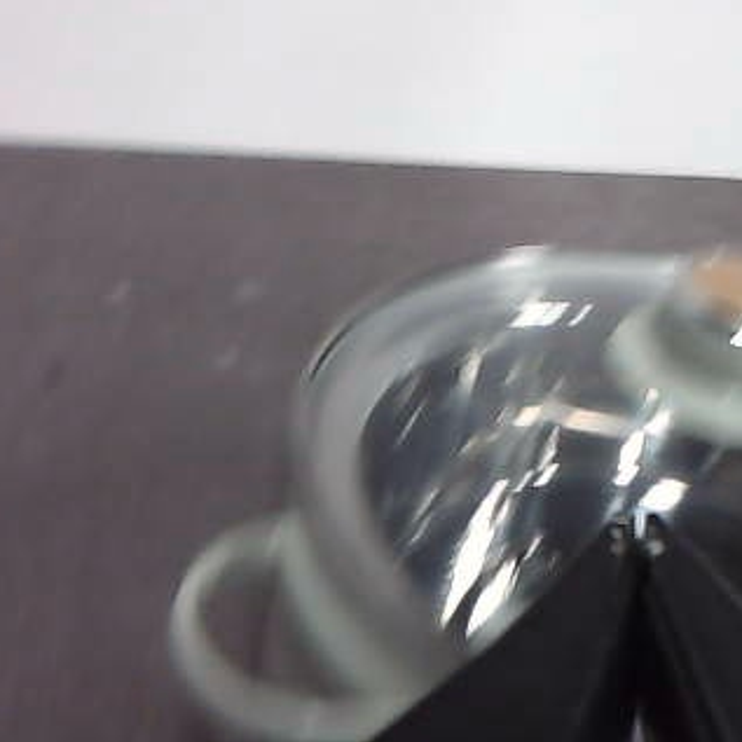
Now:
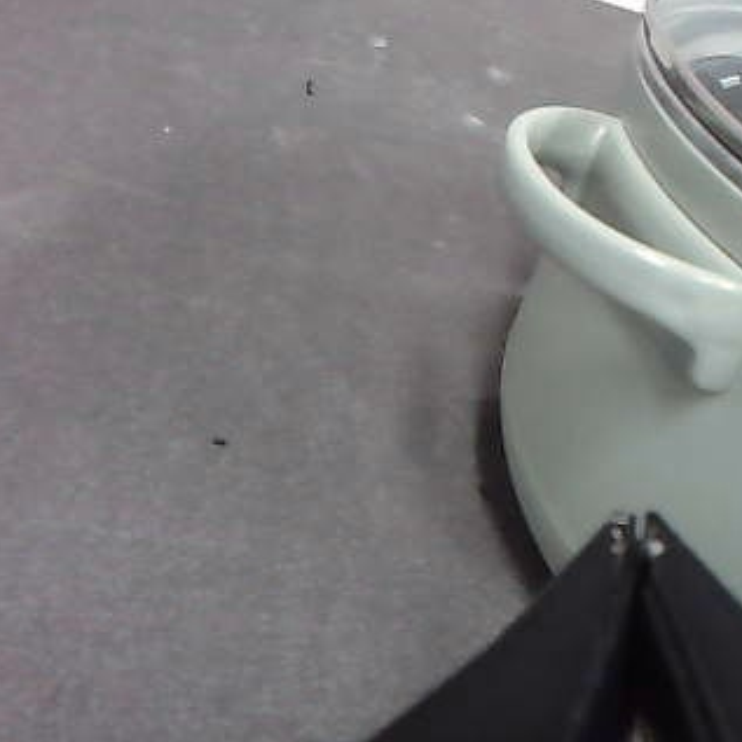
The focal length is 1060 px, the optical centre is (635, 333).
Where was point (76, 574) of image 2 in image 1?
out of view
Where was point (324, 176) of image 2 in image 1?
[66, 495]
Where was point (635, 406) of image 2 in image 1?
out of view
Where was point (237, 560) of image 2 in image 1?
out of view
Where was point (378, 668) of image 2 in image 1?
out of view
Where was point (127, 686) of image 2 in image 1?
out of view
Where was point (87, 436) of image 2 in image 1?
out of view
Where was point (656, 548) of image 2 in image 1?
on the gripper
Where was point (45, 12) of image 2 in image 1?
out of view
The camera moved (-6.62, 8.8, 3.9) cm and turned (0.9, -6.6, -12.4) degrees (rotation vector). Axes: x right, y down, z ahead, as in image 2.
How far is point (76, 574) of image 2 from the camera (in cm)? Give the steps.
Match in image 1: out of view, so can't triangulate
Estimated depth ≈ 23.5 cm
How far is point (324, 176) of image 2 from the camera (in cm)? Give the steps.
Match in image 1: (66, 495)
Lens distortion: small
Corrected for the turn = (66, 495) rotated by (-0.9, 6.6, 12.4) degrees = (192, 396)
Disparity in y = 396 − 176 = 220 px
Pixels from centre = 396 − 333 = 63 px
Depth = (focal length × move down − pixels from centre × move ahead) ÷ disparity = (1060 × 8.8 − 63 × 3.9) ÷ 220 = (9328 − 245.7) ÷ 220 = 9082.3 ÷ 220 = 41.3 cm
